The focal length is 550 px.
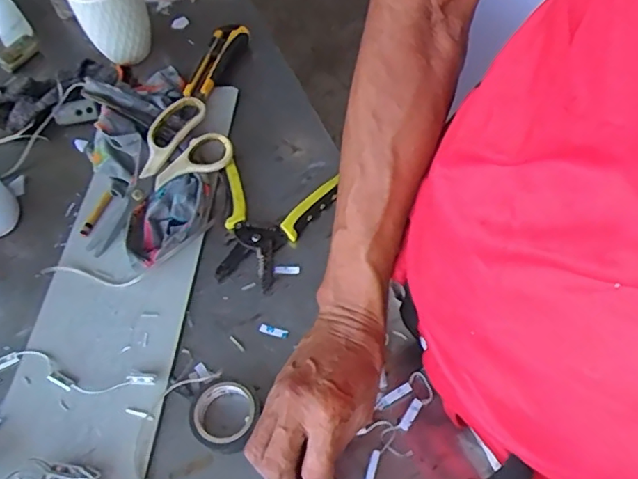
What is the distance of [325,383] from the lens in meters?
0.374

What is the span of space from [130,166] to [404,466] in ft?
1.289

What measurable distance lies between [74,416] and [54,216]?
0.230 metres

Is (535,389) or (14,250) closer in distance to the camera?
(535,389)

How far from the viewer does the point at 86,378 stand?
474 millimetres

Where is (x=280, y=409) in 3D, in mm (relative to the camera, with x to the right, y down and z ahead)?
(-26, 117, 380)

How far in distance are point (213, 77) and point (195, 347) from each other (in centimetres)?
33.1

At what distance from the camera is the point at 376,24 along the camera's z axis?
38.4 cm

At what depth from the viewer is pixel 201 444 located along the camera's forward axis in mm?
435

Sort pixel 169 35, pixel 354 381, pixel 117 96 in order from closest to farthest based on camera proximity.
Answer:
pixel 354 381
pixel 117 96
pixel 169 35

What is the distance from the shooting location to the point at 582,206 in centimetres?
24.0

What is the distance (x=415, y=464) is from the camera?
421 millimetres

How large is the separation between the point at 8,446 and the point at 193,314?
0.178 metres

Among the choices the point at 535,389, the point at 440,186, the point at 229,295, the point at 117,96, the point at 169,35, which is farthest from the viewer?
the point at 169,35

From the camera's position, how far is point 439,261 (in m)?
0.310

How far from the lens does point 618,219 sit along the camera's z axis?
0.745 feet

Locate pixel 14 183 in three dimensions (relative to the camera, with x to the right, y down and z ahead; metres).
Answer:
(-0.334, -0.061, 0.603)

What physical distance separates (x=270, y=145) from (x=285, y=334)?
8.92 inches

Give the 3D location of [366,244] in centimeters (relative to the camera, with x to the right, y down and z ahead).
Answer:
(3.5, 0.3, 40.4)

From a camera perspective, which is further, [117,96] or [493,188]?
[117,96]

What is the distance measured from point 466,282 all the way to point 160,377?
0.955ft

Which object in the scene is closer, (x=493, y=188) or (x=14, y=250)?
(x=493, y=188)

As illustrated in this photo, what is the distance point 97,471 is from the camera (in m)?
0.427
